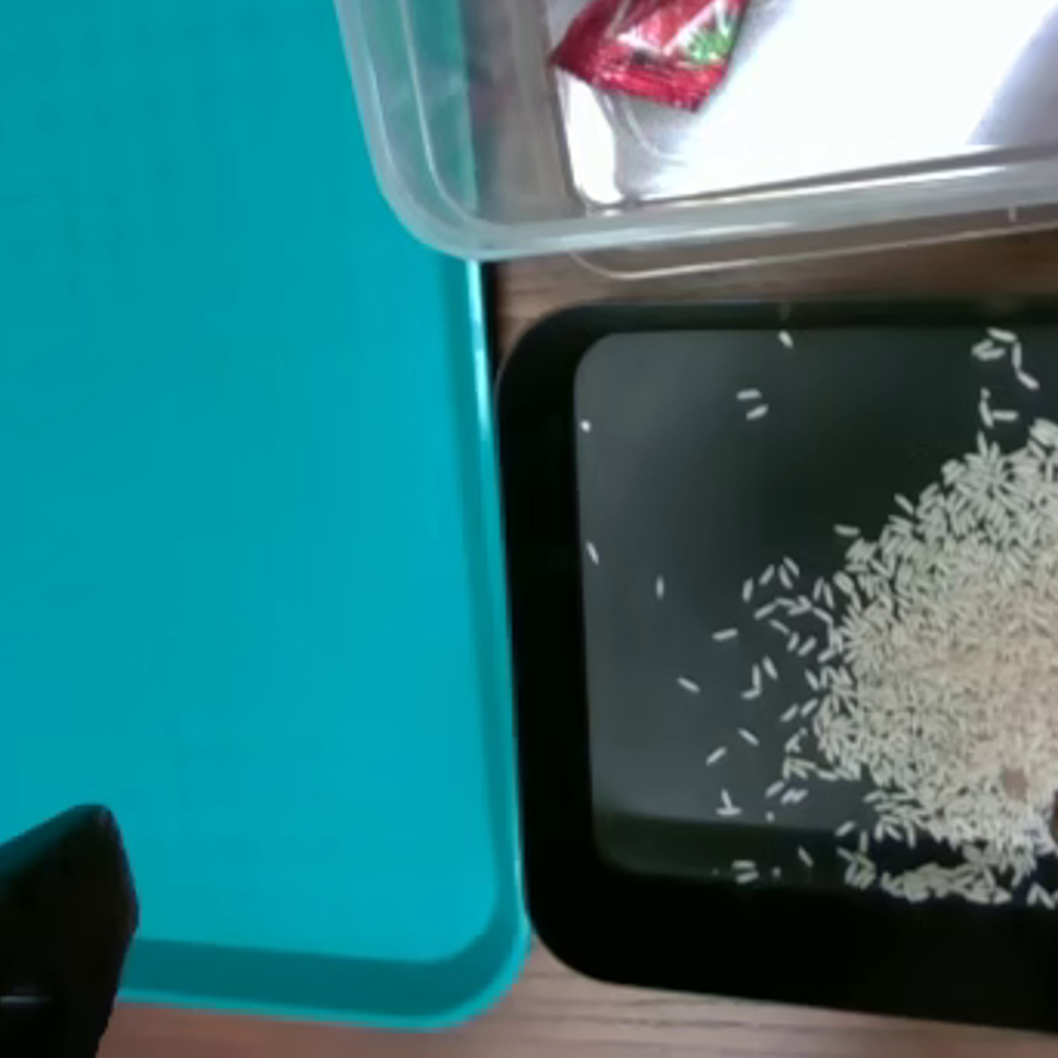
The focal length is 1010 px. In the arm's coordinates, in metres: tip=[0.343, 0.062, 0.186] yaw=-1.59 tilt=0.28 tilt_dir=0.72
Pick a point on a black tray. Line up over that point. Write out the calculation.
Black tray: at (710, 491)
Spot straight below the gripper: (735, 475)
Gap right in the image ~ -0.006 m
Gap up in the image ~ -0.005 m
Image right, in the arm's axes = (cos(yaw), sin(yaw)) = (cos(-1.59), sin(-1.59)) = (-0.019, -1.000)
Image up, in the arm's axes = (-sin(yaw), cos(yaw)) = (1.000, -0.019)
Move = gap right * image right + gap up * image up = -0.006 * (-0.019, -1.000) + (-0.005) * (1.000, -0.019) = (-0.005, 0.006) m
Target = tip + move = (0.343, 0.062) + (-0.005, 0.006) = (0.338, 0.068) m
Length of the move = sqrt((-0.005)**2 + 0.006**2) = 0.008 m
Lined up to begin with (within 0.02 m)? 0.008 < 0.02, so yes
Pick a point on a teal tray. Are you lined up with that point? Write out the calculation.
Teal tray: at (60, 362)
Spot straight below the gripper: (735, 475)
Gap right in the image ~ -0.212 m
Gap up in the image ~ 0.027 m
Image right, in the arm's axes = (cos(yaw), sin(yaw)) = (cos(-1.59), sin(-1.59)) = (-0.019, -1.000)
Image up, in the arm's axes = (-sin(yaw), cos(yaw)) = (1.000, -0.019)
Move = gap right * image right + gap up * image up = -0.212 * (-0.019, -1.000) + 0.027 * (1.000, -0.019) = (0.031, 0.211) m
Target = tip + move = (0.343, 0.062) + (0.031, 0.211) = (0.374, 0.273) m
Length of the move = sqrt(0.031**2 + 0.211**2) = 0.213 m
Lined up (within 0.02 m)? 0.213 >= 0.02, so no
